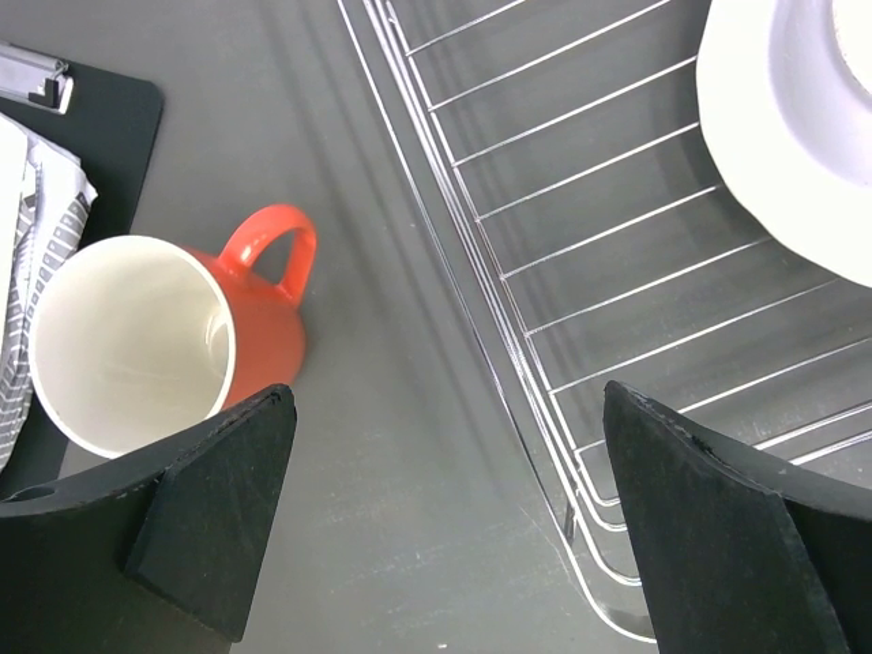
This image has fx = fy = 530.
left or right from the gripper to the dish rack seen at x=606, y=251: right
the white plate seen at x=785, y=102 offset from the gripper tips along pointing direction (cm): 14.8
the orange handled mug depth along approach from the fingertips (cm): 7.9
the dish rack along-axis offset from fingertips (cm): 12.5
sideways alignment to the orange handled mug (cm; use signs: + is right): -14.1
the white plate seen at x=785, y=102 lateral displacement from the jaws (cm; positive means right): 15.0
